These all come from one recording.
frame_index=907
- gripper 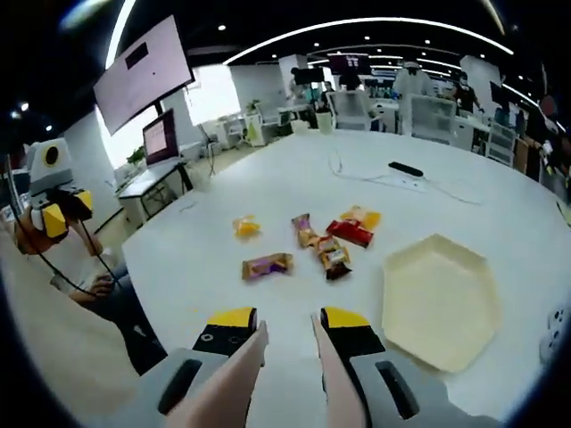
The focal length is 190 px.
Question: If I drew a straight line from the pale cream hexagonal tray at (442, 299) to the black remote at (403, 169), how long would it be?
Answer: 0.405 meters.

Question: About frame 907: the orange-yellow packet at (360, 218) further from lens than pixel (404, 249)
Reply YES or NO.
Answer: YES.

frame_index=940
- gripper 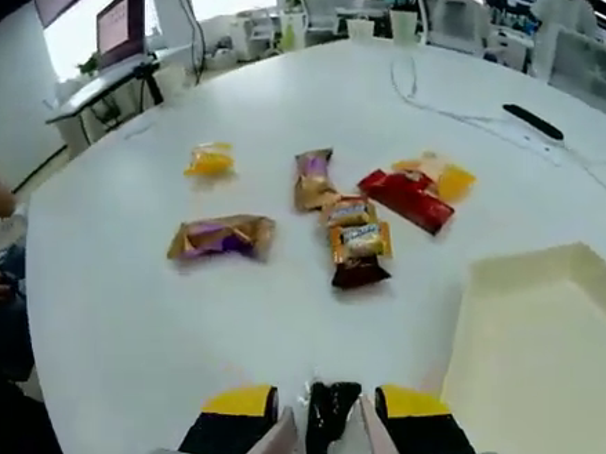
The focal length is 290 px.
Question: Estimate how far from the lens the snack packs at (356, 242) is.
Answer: 0.183 meters.

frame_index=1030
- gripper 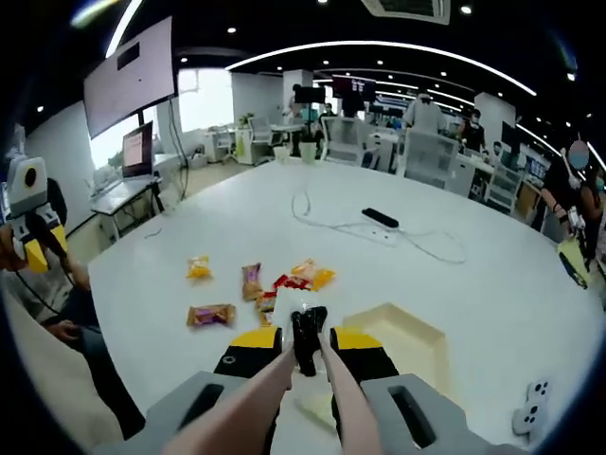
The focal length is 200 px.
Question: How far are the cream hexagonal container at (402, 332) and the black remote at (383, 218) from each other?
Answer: 0.340 meters.

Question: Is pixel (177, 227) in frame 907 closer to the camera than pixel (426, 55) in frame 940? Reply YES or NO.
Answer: YES.

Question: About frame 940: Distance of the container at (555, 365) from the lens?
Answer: 0.114 meters.

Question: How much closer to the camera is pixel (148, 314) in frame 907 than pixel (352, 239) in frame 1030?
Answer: 0.223 meters.

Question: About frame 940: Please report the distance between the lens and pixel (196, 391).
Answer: 0.147 meters.

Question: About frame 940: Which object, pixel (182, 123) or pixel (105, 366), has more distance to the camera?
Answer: Pixel (182, 123).

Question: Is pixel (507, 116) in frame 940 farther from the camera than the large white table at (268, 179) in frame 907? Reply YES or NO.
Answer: NO.

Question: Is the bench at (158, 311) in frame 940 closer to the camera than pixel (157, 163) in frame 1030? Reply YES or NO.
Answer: YES.

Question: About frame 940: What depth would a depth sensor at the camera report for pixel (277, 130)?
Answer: 0.361 meters.

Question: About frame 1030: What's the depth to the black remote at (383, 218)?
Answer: 0.528 meters.

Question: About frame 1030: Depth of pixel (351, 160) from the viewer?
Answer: 1.966 meters.

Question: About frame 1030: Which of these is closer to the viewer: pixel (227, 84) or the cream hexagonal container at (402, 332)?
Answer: The cream hexagonal container at (402, 332).

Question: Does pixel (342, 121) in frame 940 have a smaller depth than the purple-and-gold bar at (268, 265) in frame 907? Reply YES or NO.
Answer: NO.

